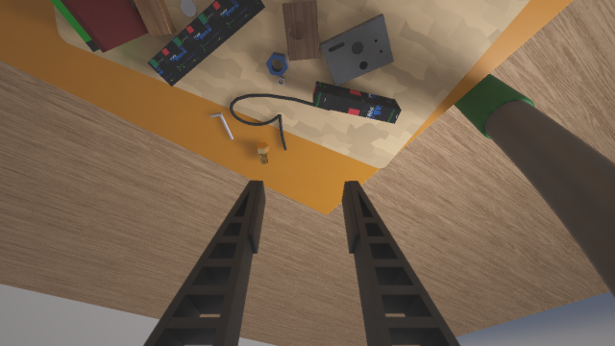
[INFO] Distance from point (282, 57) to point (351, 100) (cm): 13.2 cm
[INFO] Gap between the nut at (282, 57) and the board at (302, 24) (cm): 0.6 cm
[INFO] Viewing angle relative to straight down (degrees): 41°
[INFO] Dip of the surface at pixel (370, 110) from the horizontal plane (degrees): 1°
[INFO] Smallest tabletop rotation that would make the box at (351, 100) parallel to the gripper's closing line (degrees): 12°
